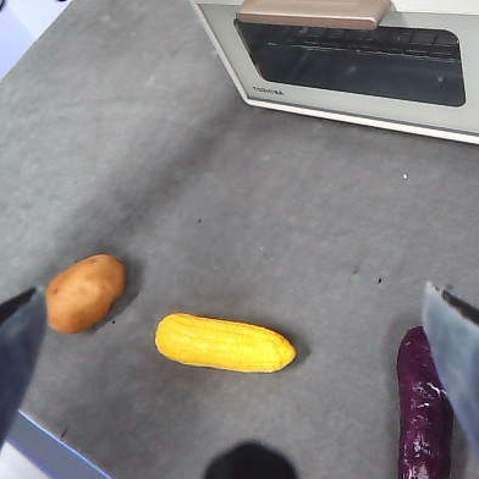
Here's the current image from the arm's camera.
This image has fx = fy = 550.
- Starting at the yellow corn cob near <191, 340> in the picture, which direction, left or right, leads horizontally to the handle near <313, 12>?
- right
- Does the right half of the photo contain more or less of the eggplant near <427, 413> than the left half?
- more
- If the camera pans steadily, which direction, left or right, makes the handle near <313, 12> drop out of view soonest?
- left
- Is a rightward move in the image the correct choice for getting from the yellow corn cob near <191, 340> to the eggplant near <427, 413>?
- yes
